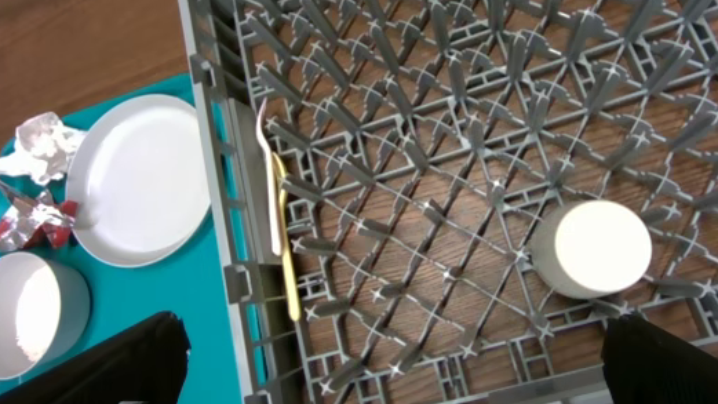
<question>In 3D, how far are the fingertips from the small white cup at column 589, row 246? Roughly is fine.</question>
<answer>22 cm</answer>
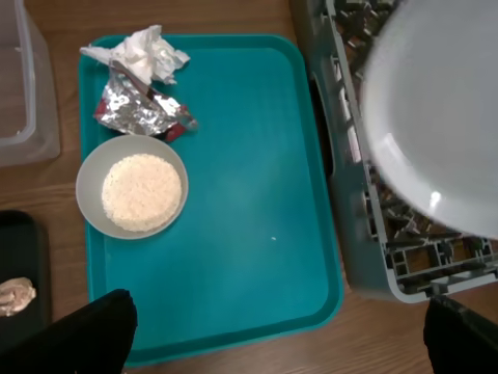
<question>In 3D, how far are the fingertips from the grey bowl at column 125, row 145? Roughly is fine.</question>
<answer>36 cm</answer>
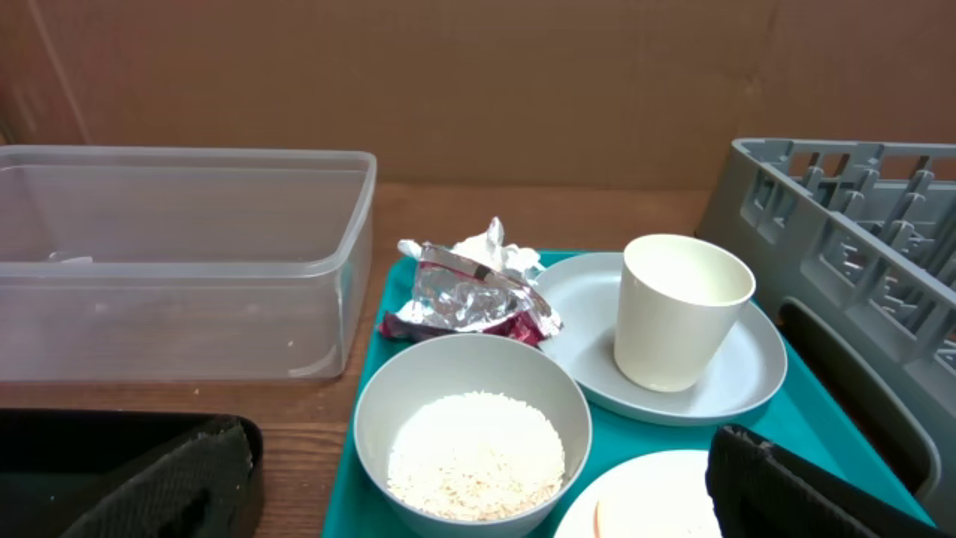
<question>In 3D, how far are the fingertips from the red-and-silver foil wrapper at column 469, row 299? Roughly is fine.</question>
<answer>25 cm</answer>
